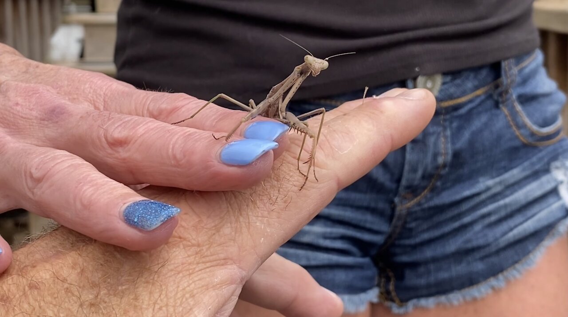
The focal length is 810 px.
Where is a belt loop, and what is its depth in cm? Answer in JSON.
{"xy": [507, 79], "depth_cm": 93.9}
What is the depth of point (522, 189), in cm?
95.3
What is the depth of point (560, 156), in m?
0.98
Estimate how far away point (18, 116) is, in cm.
79.6
